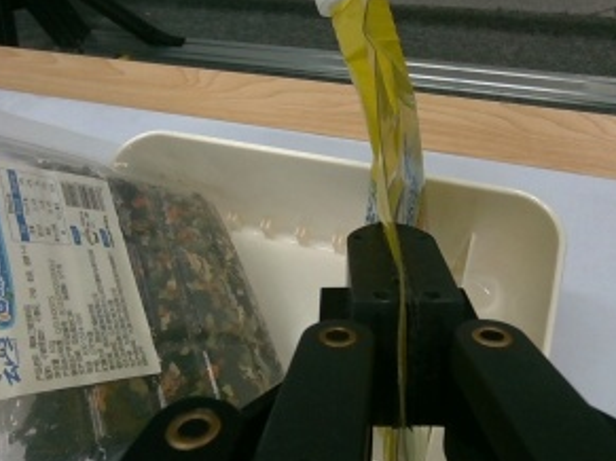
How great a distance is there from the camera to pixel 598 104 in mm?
999

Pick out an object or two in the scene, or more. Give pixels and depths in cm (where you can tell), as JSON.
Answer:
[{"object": "yellow spouted pouch", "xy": [386, 115]}, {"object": "bag", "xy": [58, 286], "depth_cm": 17.3}]

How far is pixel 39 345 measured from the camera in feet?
0.51

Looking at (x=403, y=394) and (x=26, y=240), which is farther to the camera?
(x=26, y=240)

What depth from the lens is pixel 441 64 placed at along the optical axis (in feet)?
3.73

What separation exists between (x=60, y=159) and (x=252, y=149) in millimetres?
87

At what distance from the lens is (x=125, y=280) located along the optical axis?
19.6 centimetres

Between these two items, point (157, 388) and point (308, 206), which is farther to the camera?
point (308, 206)

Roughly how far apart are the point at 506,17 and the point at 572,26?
164 mm

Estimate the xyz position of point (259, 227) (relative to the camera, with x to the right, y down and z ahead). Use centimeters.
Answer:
(-3.2, -0.2, 31.6)

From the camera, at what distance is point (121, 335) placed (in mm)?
180

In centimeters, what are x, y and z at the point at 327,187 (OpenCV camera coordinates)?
(1.1, -2.3, 24.7)

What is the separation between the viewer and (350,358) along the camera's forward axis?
0.218 feet

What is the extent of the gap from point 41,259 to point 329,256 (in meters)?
0.17

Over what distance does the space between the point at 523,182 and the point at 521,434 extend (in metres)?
0.28

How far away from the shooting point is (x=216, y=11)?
142.7 cm

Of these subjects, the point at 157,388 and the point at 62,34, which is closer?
the point at 157,388

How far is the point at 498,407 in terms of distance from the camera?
5.5cm
